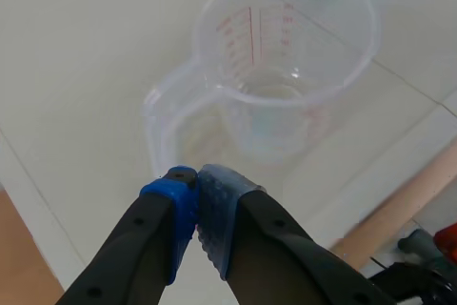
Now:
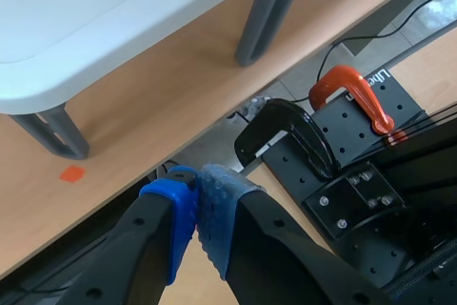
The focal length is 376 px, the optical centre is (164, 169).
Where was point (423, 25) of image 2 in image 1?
out of view
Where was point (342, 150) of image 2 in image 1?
out of view
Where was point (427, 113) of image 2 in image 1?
out of view
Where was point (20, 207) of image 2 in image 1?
out of view
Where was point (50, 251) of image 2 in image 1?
out of view
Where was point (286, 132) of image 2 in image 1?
[423, 299]
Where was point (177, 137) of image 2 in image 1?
out of view
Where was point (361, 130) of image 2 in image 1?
out of view
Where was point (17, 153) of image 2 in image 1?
out of view
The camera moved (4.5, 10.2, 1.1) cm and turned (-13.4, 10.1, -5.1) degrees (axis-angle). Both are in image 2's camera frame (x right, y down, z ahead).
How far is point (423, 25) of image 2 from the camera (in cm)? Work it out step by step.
Match in image 1: out of view, so can't triangulate
Estimated depth ≈ 127.9 cm
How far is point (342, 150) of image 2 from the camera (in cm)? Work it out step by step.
Match in image 1: out of view, so can't triangulate
Estimated depth ≈ 42.9 cm
